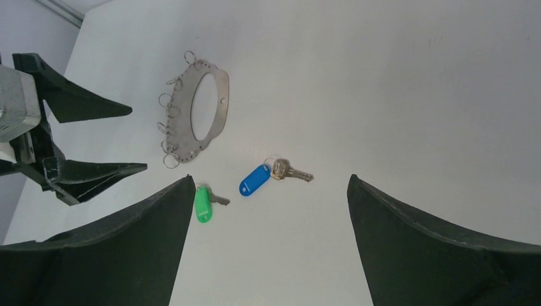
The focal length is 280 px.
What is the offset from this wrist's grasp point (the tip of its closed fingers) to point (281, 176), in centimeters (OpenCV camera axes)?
(1.2, 1.0, 17.4)

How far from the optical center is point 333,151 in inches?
11.94

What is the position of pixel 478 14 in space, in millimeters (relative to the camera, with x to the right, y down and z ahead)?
(206, -139, 273)

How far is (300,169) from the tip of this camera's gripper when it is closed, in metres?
0.170

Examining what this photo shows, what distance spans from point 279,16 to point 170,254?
0.375 meters

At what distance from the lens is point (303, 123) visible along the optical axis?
33.1 centimetres

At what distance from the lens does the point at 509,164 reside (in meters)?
0.230

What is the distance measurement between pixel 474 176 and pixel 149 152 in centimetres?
43.1

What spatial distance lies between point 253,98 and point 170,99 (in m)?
0.168

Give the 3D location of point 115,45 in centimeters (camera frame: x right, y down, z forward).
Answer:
(-34.7, -23.7, 60.0)

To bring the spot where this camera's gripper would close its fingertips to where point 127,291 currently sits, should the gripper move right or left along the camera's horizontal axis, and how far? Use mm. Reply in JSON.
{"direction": "left", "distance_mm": 41}

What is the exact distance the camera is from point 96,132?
53.9 centimetres

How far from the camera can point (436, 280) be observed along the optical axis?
2.73 inches

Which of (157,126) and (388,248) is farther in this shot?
(157,126)

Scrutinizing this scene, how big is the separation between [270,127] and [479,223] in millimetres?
233

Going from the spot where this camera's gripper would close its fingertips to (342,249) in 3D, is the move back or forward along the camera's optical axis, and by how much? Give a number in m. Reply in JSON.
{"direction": "forward", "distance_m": 0.122}

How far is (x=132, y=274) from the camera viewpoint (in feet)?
0.271

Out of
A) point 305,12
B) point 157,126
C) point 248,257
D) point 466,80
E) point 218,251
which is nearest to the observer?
point 466,80

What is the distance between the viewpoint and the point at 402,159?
269mm

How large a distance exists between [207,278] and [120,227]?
285 millimetres

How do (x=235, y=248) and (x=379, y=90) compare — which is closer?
(x=379, y=90)

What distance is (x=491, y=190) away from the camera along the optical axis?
230 mm

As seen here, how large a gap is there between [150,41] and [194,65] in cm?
15.5

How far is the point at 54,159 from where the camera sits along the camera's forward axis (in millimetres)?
227

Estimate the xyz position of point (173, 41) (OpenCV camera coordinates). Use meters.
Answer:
(-0.181, -0.204, 0.501)

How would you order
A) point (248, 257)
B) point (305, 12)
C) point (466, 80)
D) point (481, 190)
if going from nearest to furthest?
point (481, 190)
point (466, 80)
point (248, 257)
point (305, 12)

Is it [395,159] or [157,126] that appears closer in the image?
[395,159]
